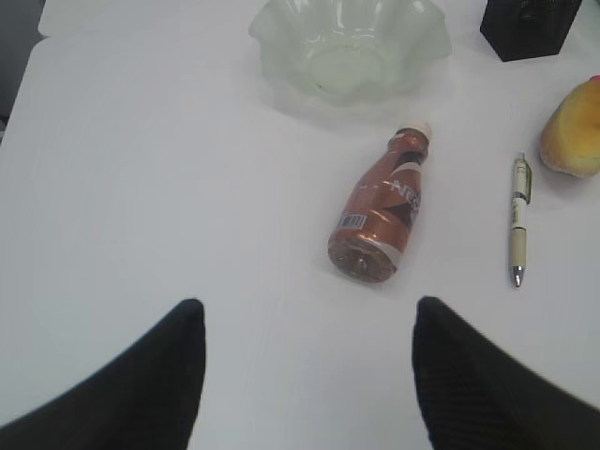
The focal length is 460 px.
With the gripper as reference, the bottle at pixel (x=369, y=236) sits to the right.
Distance from the claw tips to the bread at pixel (x=572, y=131) is estimated at thirty-seven centimetres.
The z-distance from the camera to the bottle at pixel (x=369, y=236) is thirty-four centimetres.
